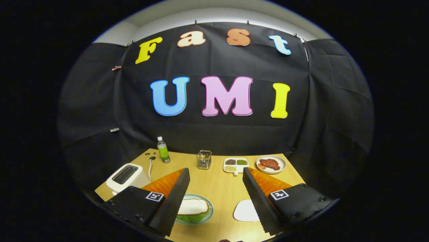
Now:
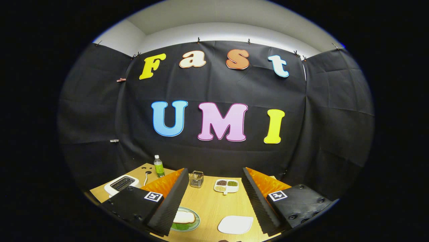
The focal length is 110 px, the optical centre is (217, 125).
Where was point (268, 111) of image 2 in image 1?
[274, 85]
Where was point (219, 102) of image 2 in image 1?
[223, 76]
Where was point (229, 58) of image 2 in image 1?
[229, 36]
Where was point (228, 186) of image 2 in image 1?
[238, 165]
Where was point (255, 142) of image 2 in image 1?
[262, 116]
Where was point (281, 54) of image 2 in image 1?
[281, 35]
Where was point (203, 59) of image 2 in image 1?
[202, 37]
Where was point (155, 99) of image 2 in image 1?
[154, 79]
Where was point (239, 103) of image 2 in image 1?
[243, 75]
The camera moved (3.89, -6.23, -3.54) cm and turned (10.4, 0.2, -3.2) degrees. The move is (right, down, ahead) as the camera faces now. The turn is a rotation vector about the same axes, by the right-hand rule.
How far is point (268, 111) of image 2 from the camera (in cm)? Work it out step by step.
In image 1: (274, 85)
Lens distortion: too large to triangulate
Depth ≈ 78.0 cm
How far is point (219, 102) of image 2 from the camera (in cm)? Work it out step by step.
In image 1: (223, 76)
Lens distortion: too large to triangulate
Depth ≈ 79.7 cm
